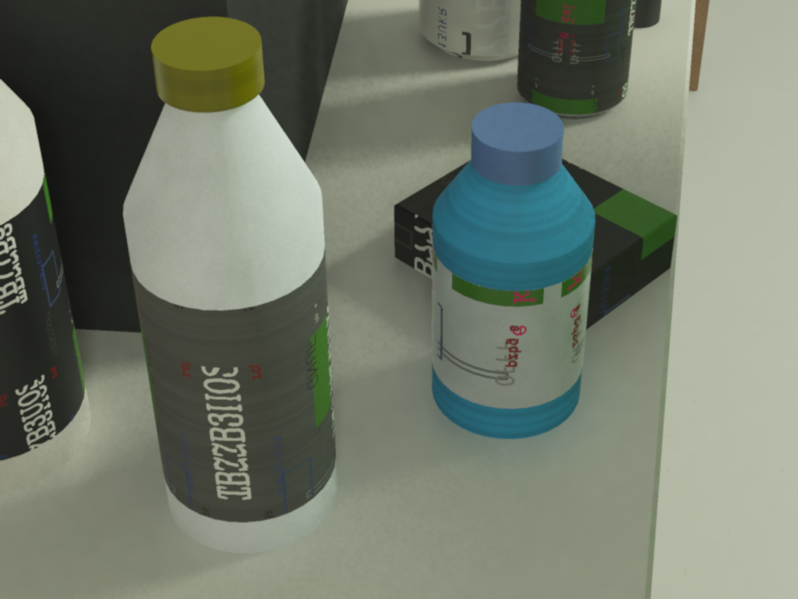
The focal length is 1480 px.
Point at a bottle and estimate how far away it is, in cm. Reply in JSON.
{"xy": [232, 299], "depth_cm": 42.3}
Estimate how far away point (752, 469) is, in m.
1.620
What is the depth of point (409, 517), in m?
0.502
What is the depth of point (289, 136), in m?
0.625
